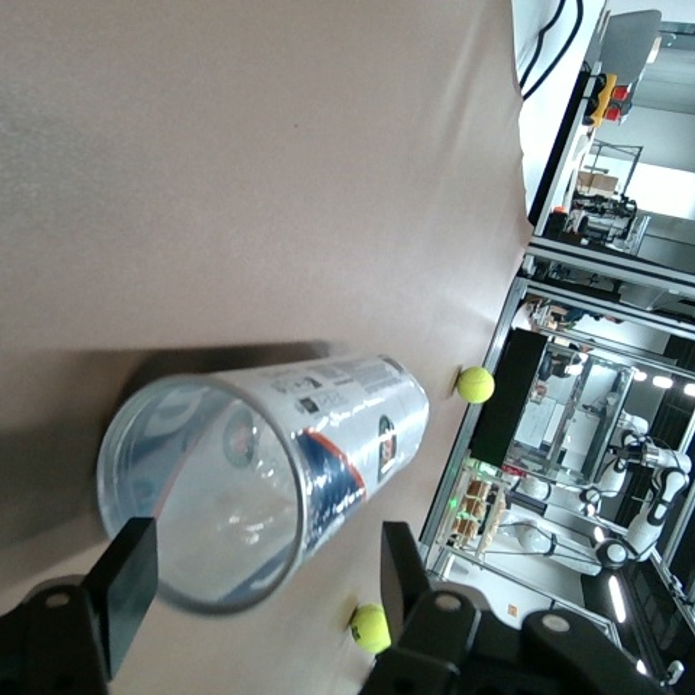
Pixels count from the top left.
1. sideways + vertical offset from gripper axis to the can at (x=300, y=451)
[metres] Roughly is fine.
0.01 metres to the right, 0.03 metres up.
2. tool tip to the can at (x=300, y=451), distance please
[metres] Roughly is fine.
Around 0.03 metres.
